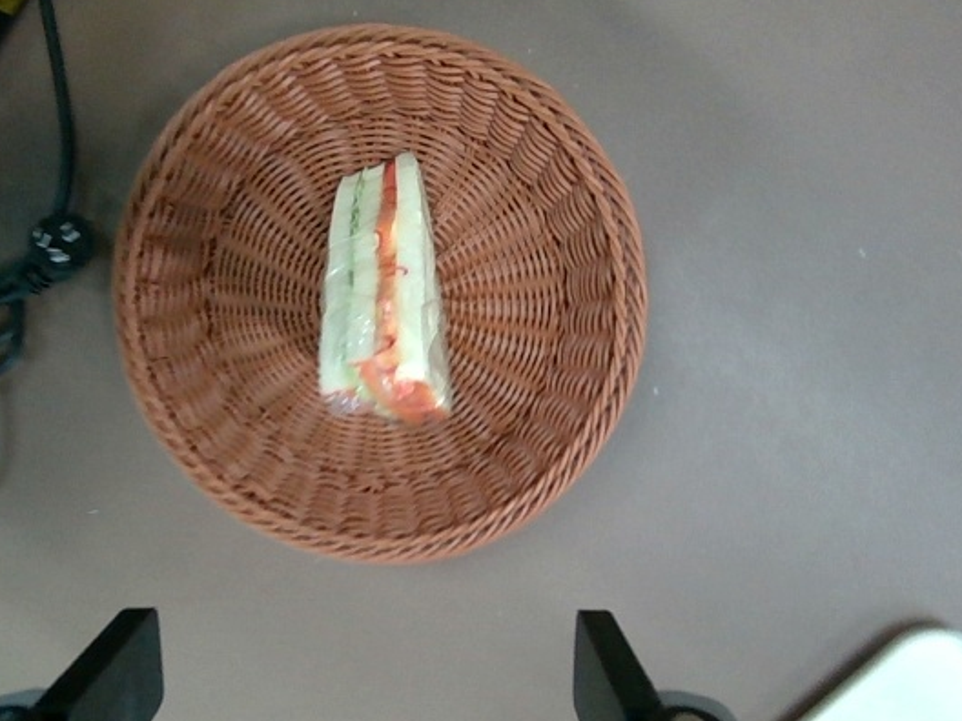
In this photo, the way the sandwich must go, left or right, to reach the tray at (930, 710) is right.
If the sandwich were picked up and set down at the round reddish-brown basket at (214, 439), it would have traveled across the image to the left.
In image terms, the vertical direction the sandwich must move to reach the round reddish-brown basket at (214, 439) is down.
